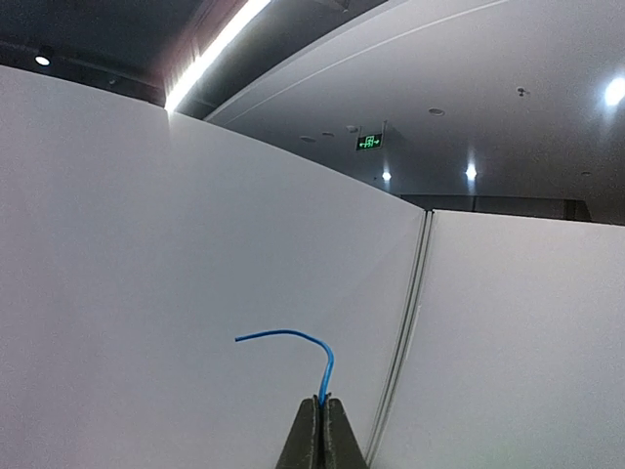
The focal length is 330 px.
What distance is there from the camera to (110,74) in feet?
9.628

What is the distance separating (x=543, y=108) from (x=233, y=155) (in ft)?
6.536

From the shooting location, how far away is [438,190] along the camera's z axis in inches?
151.25

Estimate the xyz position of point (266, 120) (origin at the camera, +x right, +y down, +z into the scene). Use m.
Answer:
(-0.497, -1.142, 2.964)

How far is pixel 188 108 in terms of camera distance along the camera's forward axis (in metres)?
3.425

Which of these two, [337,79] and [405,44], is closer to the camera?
[405,44]

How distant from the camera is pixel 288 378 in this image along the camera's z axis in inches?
30.58

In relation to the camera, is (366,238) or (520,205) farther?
(520,205)

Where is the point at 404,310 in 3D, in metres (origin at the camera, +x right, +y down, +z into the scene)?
(0.280, 0.224, 1.033)

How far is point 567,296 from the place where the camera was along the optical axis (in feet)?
2.176

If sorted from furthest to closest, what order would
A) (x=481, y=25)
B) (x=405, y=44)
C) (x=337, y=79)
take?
(x=337, y=79) > (x=405, y=44) > (x=481, y=25)

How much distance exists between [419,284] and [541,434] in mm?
603

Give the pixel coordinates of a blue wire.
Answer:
(294, 333)

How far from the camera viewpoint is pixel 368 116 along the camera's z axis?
2477mm

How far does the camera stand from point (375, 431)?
101.3cm

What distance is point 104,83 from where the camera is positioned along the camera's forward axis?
290.7 cm

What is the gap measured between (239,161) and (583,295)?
0.872m

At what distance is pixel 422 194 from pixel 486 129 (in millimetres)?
2110
